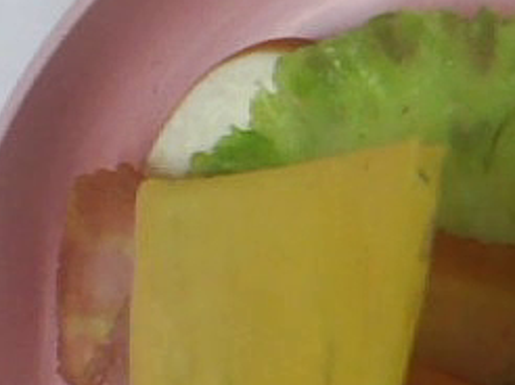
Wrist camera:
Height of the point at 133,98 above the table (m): 0.019
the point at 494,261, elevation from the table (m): 0.031
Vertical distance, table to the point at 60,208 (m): 0.022
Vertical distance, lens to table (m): 0.188
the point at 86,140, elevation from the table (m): 0.021
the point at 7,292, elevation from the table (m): 0.024
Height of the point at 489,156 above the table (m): 0.029
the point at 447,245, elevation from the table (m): 0.031
